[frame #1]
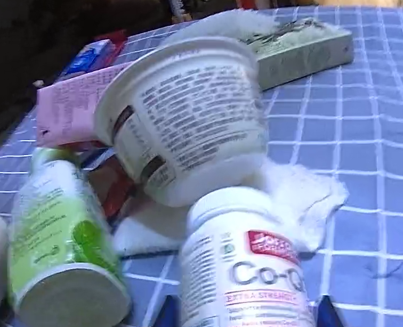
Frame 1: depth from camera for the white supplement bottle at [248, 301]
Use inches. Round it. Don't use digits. Three inches
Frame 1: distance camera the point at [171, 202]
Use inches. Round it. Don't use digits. Six inches
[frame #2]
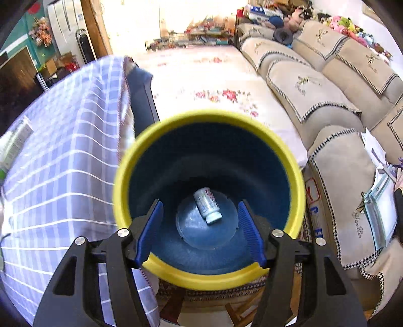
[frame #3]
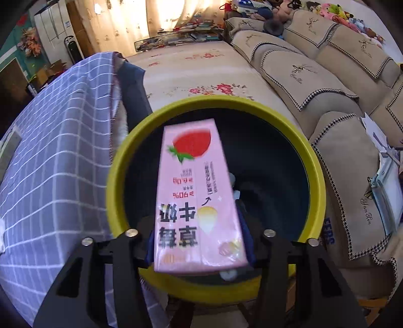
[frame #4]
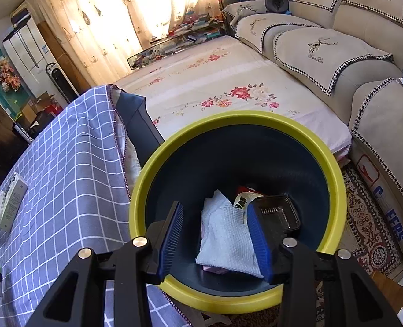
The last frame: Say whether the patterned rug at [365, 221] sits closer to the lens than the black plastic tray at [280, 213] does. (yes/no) No
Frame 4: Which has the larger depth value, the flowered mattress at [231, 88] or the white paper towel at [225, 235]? The flowered mattress
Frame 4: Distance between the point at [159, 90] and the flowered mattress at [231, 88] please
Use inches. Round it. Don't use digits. Twenty-four inches
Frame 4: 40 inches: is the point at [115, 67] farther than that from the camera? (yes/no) Yes
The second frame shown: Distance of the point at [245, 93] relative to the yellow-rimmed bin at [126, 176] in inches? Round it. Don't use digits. Forty-three inches
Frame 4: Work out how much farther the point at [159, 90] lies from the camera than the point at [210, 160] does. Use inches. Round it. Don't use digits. Forty-four inches
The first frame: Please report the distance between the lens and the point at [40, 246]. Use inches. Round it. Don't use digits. Five inches
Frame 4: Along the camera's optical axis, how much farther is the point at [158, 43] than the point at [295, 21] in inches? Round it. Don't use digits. Forty inches
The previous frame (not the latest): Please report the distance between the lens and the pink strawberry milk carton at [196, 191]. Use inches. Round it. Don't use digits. Four inches
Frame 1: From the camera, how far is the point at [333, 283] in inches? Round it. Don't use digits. Five inches
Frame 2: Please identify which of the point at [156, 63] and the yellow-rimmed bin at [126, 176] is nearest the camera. The yellow-rimmed bin at [126, 176]
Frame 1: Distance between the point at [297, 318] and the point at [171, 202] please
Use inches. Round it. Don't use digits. Three inches
